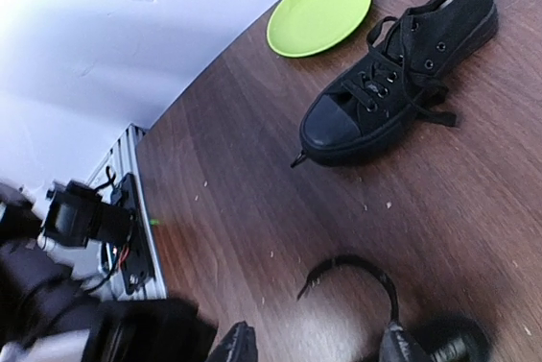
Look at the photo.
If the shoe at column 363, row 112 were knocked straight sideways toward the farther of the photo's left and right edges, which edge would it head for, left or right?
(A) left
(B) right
A

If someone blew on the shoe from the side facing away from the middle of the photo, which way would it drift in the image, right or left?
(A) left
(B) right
A

